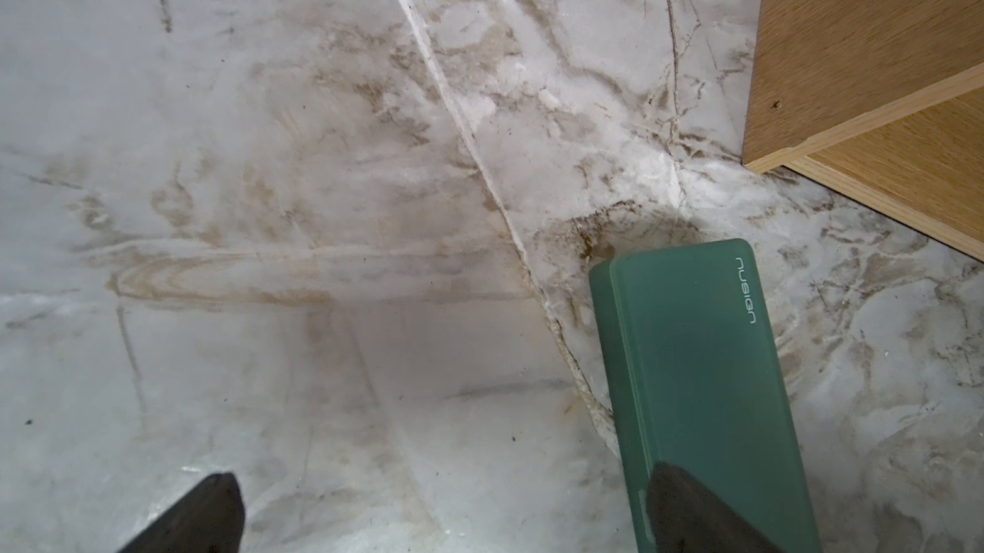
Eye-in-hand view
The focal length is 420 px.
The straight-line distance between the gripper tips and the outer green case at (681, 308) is 0.13 m.
